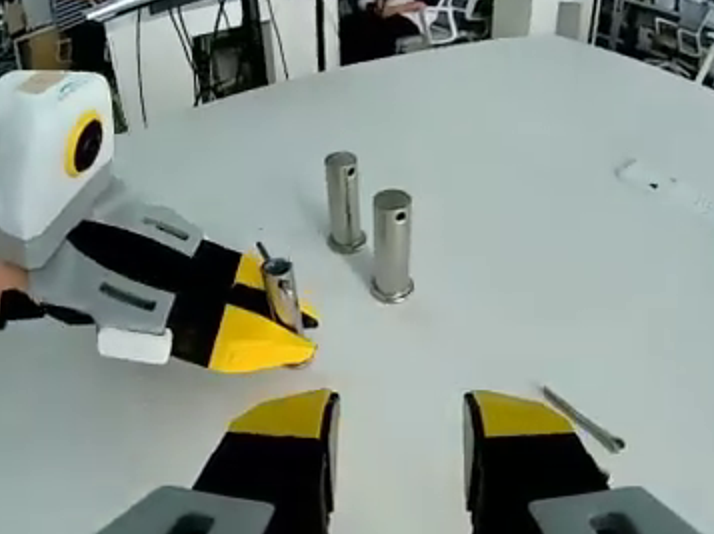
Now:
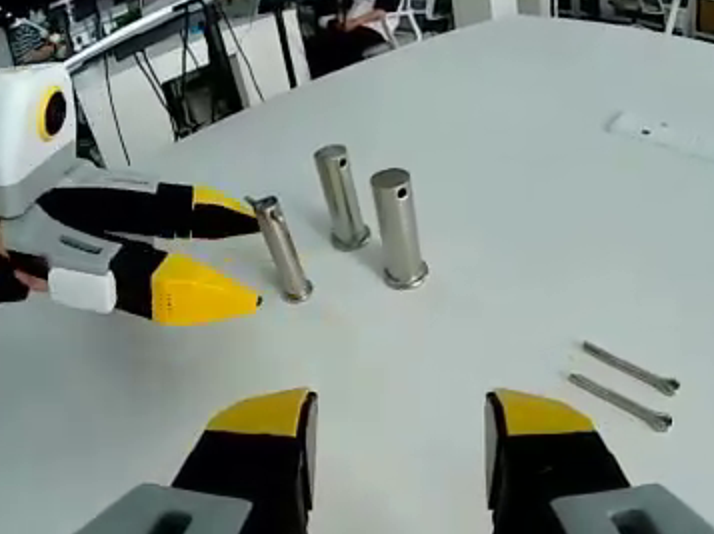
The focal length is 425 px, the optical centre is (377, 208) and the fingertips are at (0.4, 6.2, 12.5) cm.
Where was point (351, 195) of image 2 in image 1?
[353, 202]
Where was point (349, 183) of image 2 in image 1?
[353, 191]
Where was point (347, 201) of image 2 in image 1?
[348, 208]
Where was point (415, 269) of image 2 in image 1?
[401, 285]
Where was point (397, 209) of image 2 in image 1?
[393, 229]
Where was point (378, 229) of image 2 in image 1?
[373, 241]
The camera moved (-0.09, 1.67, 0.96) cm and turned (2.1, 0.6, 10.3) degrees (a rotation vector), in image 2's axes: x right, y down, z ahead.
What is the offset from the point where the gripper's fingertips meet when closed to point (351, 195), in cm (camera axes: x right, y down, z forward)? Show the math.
Match in image 1: (353, 202)
Lens distortion: small
With the camera's turn undone = (353, 202) rotated by (-2.1, -0.6, -10.3) degrees = (349, 222)
Parallax in y = 222 - 195 = 27 px
Pixels from centre = 222 - 208 = 14 px
Depth = (focal length * move down - pixels from centre * move ahead) / parallax = (425 * 1.67 - 14 * 0.96) / 27 = (709.75 - 13.44) / 27 = 696.31 / 27 = 25.8 cm
Right of the camera = (x - centre x) * depth / focal length = (351 - 377) * 25.8 / 425 = -1.6 cm
Down from the camera = (y - centre y) * depth / focal length = (195 - 208) * 25.8 / 425 = -0.8 cm
Offset = (right, down, depth) - fingertips = (-1.6, -0.8, 25.8) - (0.4, 6.2, 12.5) = (-2.0, -7.0, 13.3) cm
Is that point where the fingertips would close? no
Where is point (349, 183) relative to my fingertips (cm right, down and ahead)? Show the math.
Match in image 1: (353, 191)
Lens distortion: small
With the camera's turn undone = (353, 191) rotated by (-2.1, -0.6, -10.3) degrees = (347, 211)
Parallax in y = 211 - 183 = 28 px
Pixels from centre = 211 - 208 = 3 px
Depth = (focal length * move down - pixels from centre * move ahead) / parallax = (425 * 1.67 - 3 * 0.96) / 28 = (709.75 - 2.88) / 28 = 706.87 / 28 = 25.2 cm
Right of the camera = (x - centre x) * depth / focal length = (349 - 377) * 25.2 / 425 = -1.7 cm
Down from the camera = (y - centre y) * depth / focal length = (183 - 208) * 25.2 / 425 = -1.5 cm
Offset = (right, down, depth) - fingertips = (-1.7, -1.5, 25.2) - (0.4, 6.2, 12.5) = (-2.1, -7.7, 12.7) cm
Is that point where the fingertips would close? no
